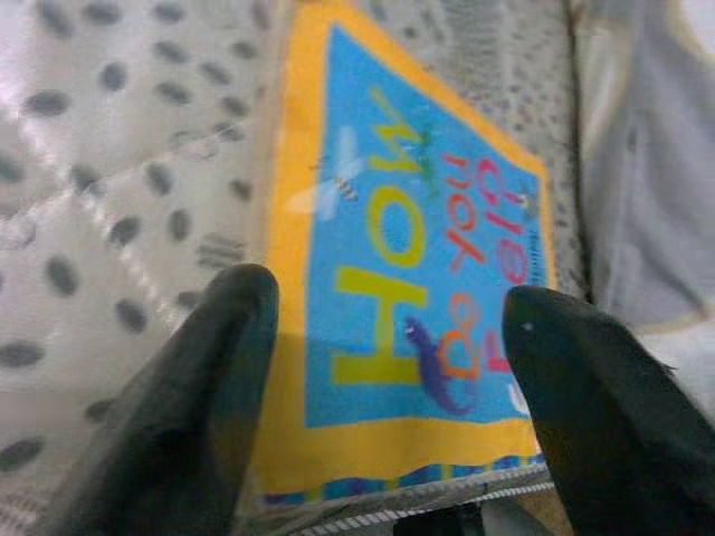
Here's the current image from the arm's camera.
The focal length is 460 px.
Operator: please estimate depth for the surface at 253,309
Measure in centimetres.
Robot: around 8.9cm
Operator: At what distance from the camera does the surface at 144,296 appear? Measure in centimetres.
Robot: around 9.5cm
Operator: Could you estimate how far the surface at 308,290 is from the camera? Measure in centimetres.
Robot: around 12.2cm
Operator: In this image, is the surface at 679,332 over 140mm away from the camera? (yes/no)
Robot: yes
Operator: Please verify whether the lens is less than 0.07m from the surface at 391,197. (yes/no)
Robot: no
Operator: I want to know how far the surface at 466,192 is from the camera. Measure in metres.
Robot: around 0.187m
